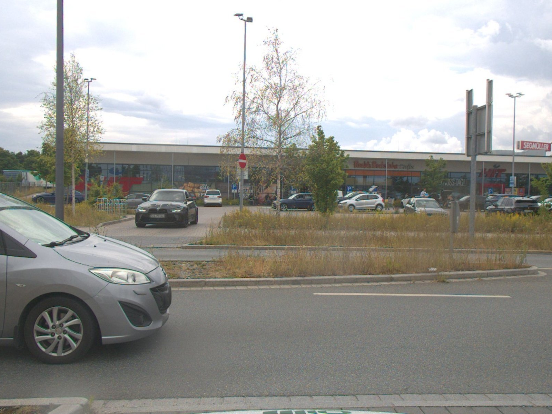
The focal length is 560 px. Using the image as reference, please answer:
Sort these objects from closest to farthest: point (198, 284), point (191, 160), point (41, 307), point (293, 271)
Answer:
point (41, 307) → point (198, 284) → point (293, 271) → point (191, 160)

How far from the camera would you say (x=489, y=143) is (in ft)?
54.0

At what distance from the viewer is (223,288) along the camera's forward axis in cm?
868

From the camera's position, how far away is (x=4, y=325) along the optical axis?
5020mm

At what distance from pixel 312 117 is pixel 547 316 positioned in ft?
59.8

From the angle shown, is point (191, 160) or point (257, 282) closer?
point (257, 282)

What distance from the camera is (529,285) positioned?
947cm

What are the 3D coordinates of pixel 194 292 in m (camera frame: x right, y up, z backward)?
(-1.24, -1.23, -8.45)

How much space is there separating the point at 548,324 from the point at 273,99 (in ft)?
56.9

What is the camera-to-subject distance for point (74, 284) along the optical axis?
5.12 metres

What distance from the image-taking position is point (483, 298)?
323 inches

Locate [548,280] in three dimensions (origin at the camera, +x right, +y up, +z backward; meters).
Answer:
(4.90, -1.27, -10.03)

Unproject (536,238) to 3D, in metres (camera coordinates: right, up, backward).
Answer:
(8.23, -0.95, -17.61)

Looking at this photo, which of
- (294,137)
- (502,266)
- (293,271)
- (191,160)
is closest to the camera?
(293,271)

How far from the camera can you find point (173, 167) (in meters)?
67.7

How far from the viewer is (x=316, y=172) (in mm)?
28591

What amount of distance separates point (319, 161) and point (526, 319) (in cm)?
2238

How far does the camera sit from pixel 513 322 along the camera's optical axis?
6.85 m

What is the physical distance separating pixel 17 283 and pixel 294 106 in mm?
19632

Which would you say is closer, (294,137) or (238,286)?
(238,286)

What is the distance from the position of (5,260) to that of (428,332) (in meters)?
4.50

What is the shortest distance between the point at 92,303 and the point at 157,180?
63.7 metres

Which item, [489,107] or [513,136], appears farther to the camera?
[513,136]
